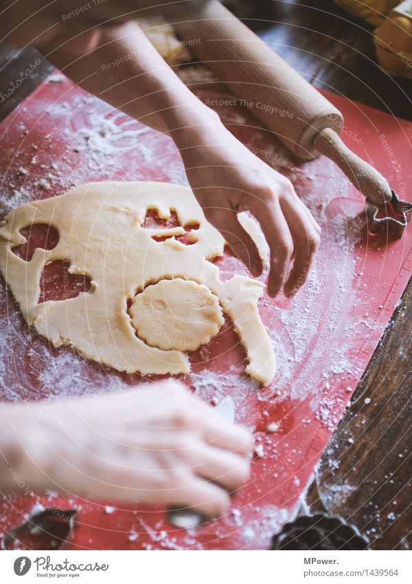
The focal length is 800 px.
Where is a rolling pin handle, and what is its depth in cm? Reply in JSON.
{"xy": [353, 167], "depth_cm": 65.7}
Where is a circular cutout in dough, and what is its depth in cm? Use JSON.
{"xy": [176, 315], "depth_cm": 61.6}
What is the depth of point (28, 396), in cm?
59.8
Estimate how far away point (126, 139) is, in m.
0.715
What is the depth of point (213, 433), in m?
0.585
